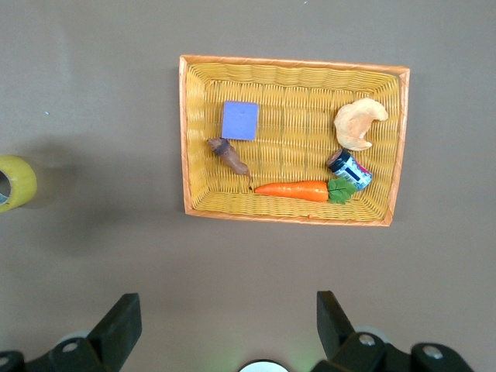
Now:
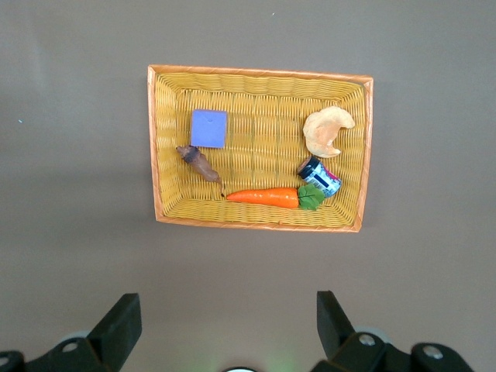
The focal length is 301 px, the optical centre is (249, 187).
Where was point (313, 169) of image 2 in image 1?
[344, 162]
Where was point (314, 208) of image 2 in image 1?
[343, 202]
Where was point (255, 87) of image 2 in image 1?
[286, 78]
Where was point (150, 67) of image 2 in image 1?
[182, 57]
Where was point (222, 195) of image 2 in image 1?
[249, 188]
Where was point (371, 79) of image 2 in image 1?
[408, 70]
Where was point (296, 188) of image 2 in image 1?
[325, 182]
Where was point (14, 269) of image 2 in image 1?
[40, 261]
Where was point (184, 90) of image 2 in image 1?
[214, 81]
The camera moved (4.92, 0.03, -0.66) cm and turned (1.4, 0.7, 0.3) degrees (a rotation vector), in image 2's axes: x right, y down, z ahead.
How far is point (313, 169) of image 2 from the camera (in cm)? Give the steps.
Match in image 1: (344, 162)
Lens distortion: small
Corrected for the turn = (344, 162) rotated by (-1.4, -0.7, -0.3) degrees = (340, 169)
Disparity in x = 340 − 313 = 27 px
Pixels from centre = 340 − 249 = 91 px
Depth = (focal length × move right − pixels from centre × move ahead) / disparity = (301 × 4.92 − 91 × (-0.66)) / 27 = (1480.92 − (-60.06)) / 27 = 1540.98 / 27 = 57.1 cm
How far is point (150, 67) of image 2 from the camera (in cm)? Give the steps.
Match in image 1: (182, 57)
Lens distortion: small
Corrected for the turn = (182, 57) rotated by (-1.4, -0.7, -0.3) degrees = (178, 66)
Disparity in x = 178 − 150 = 28 px
Pixels from centre = 178 − 249 = -71 px
Depth = (focal length × move right − pixels from centre × move ahead) / disparity = (301 × 4.92 − (-71) × (-0.66)) / 28 = (1480.92 − 46.86) / 28 = 1434.06 / 28 = 51.2 cm
